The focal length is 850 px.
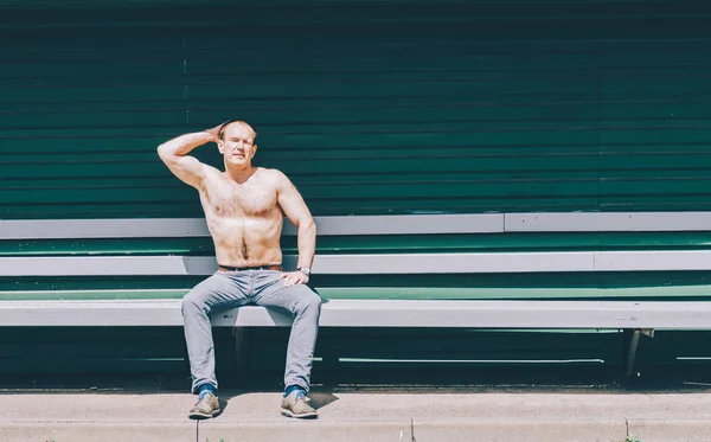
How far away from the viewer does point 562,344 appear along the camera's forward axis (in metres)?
5.79

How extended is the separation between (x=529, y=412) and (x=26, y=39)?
3984 millimetres

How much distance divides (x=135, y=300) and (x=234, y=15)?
6.49ft

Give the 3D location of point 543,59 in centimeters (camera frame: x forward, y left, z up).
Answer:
(568, -125, 107)

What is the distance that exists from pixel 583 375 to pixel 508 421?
1301 mm

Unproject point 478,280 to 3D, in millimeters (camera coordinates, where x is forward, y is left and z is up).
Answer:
(5691, -817, -395)

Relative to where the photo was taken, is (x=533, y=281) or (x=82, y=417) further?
(x=533, y=281)

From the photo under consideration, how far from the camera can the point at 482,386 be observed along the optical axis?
18.1ft

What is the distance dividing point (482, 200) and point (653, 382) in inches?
63.4

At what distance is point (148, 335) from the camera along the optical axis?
579 cm

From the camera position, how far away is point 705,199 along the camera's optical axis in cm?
569

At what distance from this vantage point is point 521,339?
228 inches

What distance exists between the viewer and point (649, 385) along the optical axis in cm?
546

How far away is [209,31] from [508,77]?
2014mm

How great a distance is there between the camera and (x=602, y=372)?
580cm

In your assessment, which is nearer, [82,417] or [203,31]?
[82,417]

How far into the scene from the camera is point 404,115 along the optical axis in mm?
5695

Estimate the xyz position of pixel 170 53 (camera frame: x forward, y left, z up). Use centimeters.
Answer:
(567, 123, 111)

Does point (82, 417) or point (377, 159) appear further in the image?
point (377, 159)

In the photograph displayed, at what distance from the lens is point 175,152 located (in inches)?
209

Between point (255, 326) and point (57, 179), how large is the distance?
5.58 feet
